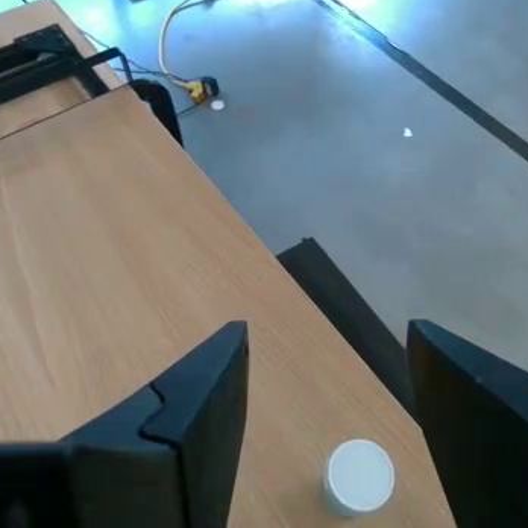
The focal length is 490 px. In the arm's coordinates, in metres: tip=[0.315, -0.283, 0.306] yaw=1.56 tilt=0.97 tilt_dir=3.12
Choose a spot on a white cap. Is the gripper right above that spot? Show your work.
White cap: pixel (358, 481)
Going straight down, the gripper lands at: (305, 483)
Error right in the image: about 0.018 m
Error up in the image: about -0.011 m
Image right, in the arm's axes = (cos(yaw), sin(yaw)) = (cos(1.56), sin(1.56)) = (0.011, 1.000)
Image up, in the arm's axes = (-sin(yaw), cos(yaw)) = (-1.000, 0.011)
Move = error right * image right + error up * image up = 0.018 * (0.011, 1.000) + (-0.011) * (-1.000, 0.011) = (0.011, 0.018) m
New position = tip + move = (0.315, -0.283) + (0.011, 0.018) = (0.326, -0.265) m
Distance to move = sqrt(0.011^2 + 0.018^2) = 0.021 m
Lined up (within 0.02 m)? 0.021 >= 0.02, so no
